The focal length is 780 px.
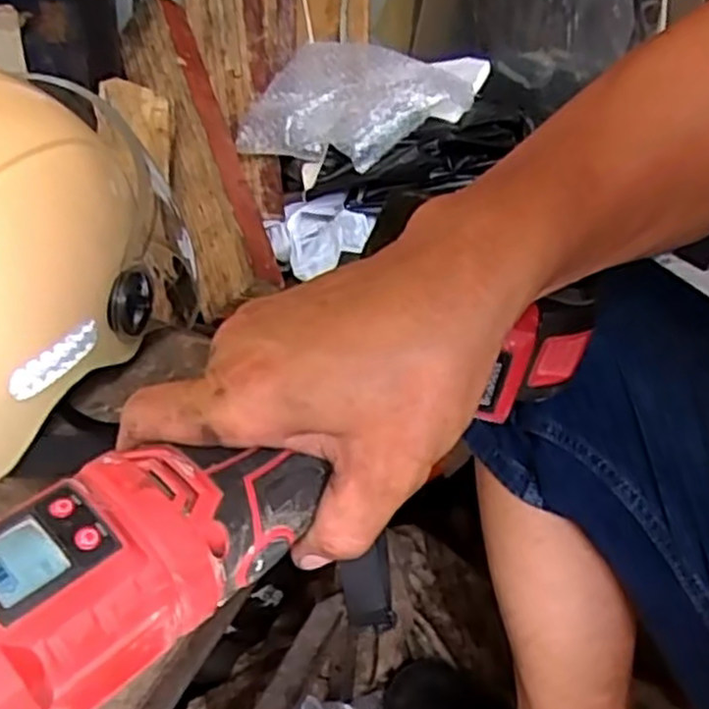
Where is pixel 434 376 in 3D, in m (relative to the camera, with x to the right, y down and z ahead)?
(0.027, 0.008, 0.266)

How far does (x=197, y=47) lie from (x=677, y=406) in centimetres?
87.5

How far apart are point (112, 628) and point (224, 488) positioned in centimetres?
5.7

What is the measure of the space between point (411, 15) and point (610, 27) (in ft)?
1.643

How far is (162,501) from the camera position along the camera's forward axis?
0.255 metres

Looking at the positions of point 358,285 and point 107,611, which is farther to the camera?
point 358,285

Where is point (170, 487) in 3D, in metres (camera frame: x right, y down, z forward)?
(-0.061, 0.044, 0.260)

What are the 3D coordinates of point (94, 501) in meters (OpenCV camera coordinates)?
(-0.082, 0.046, 0.245)

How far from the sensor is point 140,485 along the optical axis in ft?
0.841

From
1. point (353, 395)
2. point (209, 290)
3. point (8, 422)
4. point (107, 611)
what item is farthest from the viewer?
point (209, 290)

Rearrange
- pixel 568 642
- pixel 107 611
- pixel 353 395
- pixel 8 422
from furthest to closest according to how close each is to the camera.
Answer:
1. pixel 568 642
2. pixel 8 422
3. pixel 353 395
4. pixel 107 611

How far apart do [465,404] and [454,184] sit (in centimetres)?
78.3

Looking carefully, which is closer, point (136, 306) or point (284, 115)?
point (136, 306)

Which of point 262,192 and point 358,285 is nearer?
point 358,285

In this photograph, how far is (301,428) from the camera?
270 mm

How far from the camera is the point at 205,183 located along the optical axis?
95.6cm

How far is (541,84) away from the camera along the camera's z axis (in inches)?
46.11

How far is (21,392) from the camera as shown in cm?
37.1

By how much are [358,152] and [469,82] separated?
21.6 cm

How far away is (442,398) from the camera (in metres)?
0.269

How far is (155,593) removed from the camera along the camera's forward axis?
0.245 metres

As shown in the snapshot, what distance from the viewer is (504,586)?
0.492 m

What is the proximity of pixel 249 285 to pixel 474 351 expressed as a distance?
0.653 meters
